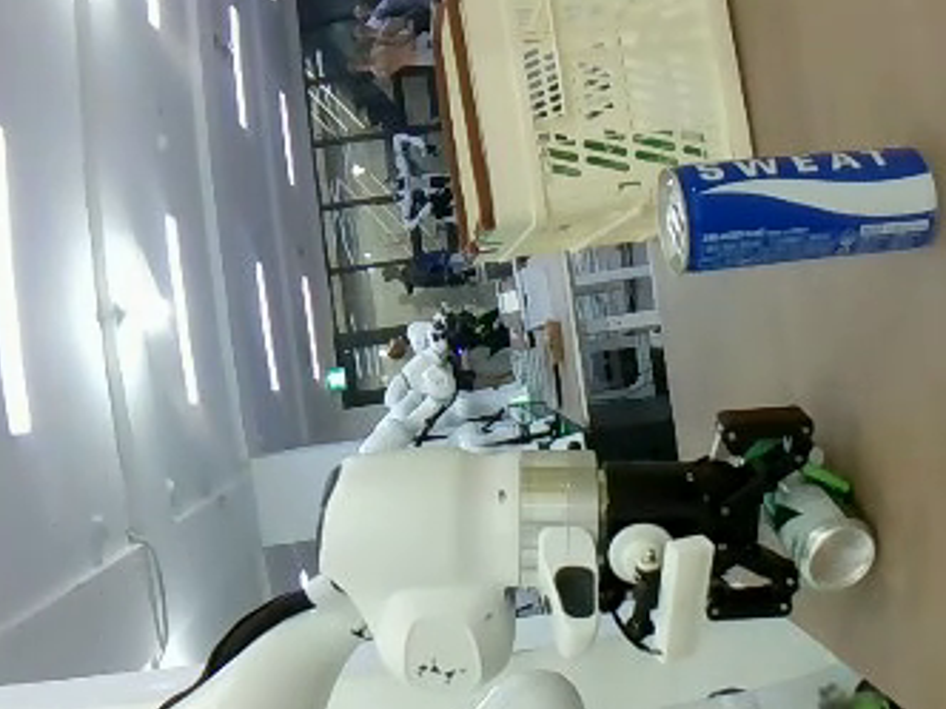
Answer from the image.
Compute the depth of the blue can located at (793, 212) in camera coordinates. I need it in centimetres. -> 45.9 centimetres
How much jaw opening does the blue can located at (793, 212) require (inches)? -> 2.0 inches
